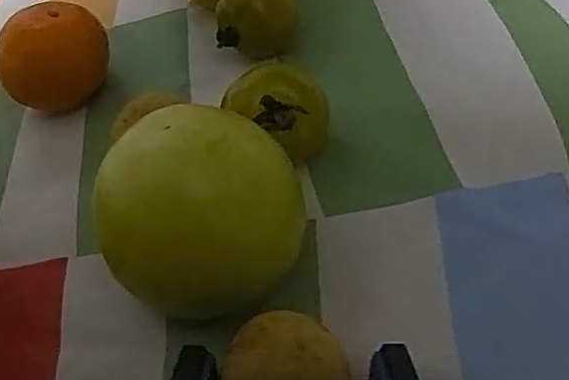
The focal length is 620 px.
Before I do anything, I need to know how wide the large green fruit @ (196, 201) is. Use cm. 4.7
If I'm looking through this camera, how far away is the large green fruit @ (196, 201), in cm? 12.4
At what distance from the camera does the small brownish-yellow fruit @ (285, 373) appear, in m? 0.113
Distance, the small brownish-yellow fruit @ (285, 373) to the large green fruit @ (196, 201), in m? 0.038
